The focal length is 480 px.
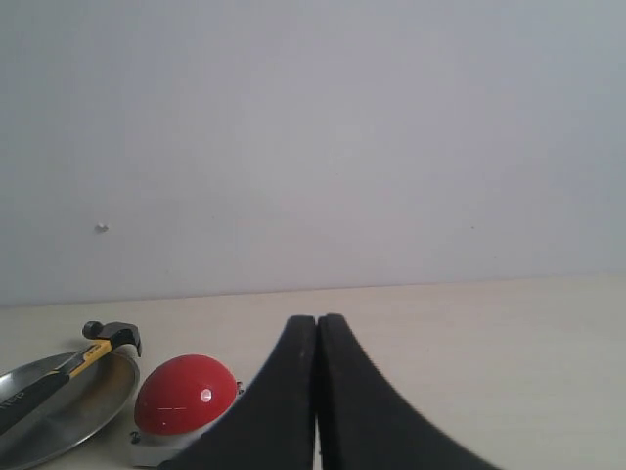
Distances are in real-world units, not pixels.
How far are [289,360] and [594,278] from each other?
0.68m

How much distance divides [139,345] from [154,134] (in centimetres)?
28.2

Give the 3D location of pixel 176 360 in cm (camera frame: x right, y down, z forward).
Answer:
(-12.3, 13.3, 44.4)

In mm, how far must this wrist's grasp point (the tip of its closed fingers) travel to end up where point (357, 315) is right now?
521

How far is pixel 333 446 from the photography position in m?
0.08

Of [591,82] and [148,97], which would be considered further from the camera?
[148,97]

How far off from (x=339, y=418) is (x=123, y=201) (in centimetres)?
69.6

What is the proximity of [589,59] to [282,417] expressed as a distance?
2.120ft

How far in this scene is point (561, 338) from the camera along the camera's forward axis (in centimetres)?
52.8

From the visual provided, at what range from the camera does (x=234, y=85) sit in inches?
25.08

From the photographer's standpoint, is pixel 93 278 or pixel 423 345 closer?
pixel 423 345

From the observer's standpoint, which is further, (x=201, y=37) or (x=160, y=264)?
(x=160, y=264)

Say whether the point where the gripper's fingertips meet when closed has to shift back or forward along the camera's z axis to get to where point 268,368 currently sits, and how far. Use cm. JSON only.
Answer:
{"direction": "back", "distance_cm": 3.0}

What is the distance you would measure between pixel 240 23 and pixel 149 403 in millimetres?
451

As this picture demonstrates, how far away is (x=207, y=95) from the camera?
0.65m

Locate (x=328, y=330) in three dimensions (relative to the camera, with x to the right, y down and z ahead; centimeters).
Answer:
(0.4, 2.5, 10.6)

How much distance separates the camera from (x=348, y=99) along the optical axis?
0.63 m

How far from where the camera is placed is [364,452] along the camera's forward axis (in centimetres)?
6.4

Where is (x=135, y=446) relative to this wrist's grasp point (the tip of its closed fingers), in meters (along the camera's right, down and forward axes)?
(-0.150, 0.161, 0.290)

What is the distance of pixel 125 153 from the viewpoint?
2.248ft

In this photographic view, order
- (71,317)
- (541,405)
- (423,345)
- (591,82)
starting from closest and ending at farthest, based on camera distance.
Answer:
1. (541,405)
2. (423,345)
3. (591,82)
4. (71,317)

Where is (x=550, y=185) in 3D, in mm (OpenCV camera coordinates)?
(311, -40, 634)

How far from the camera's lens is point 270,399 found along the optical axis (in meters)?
0.08

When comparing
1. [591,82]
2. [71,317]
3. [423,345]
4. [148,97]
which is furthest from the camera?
[71,317]

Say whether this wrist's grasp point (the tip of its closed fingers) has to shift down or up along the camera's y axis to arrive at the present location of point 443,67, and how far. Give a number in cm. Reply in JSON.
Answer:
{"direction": "up", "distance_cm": 21.8}

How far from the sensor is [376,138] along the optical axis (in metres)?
0.64

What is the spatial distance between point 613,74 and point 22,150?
31.15 inches
